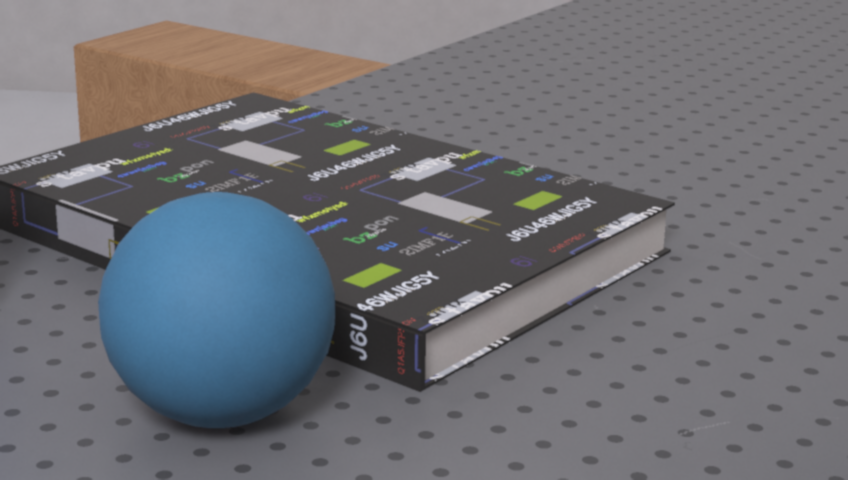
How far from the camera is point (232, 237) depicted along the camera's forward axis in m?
0.341

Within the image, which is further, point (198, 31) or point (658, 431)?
point (198, 31)

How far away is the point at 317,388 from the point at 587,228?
10.8 centimetres

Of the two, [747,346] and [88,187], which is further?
[88,187]

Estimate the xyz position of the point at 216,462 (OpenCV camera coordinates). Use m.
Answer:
(-0.049, 0.052, 0.351)

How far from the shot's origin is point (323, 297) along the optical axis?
1.156 feet

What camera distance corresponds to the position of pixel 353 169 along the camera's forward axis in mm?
497

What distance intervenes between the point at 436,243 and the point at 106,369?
0.102 meters

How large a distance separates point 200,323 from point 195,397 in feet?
0.062

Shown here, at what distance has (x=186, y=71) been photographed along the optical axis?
7.264 ft

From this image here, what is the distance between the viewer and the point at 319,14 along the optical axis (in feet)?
9.860

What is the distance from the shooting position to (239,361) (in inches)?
13.30

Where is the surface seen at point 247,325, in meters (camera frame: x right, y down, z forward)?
(-0.040, 0.019, 0.336)

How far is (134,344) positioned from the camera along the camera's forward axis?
34.0cm

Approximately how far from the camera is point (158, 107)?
7.447ft

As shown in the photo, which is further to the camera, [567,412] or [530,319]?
[530,319]

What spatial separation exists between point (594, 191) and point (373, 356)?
0.395ft

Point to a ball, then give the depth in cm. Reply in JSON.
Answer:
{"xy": [216, 310], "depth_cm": 33.4}
